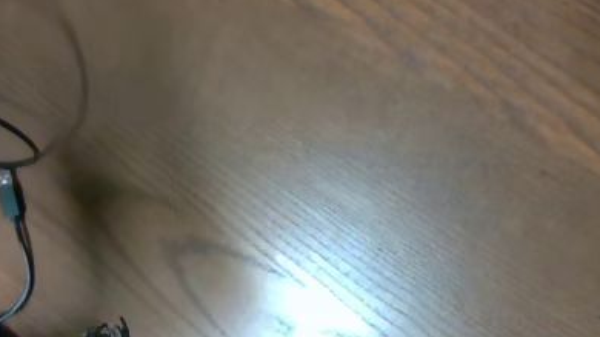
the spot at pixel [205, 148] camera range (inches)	15.9
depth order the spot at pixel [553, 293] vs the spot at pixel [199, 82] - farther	spot at pixel [199, 82]
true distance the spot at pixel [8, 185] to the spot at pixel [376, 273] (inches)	13.0
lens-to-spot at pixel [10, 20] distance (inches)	18.2
